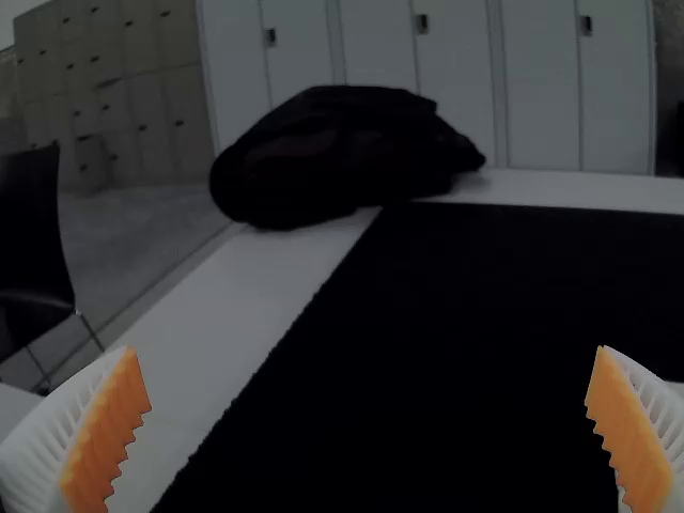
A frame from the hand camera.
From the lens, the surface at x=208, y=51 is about 363 cm away.
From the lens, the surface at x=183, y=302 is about 68 cm away.
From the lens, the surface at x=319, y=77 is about 353 cm away.
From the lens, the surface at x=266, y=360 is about 53 cm away.
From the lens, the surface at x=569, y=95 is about 316 cm away.
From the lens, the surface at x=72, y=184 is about 447 cm away.
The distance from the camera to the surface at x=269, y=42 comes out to 350 cm.
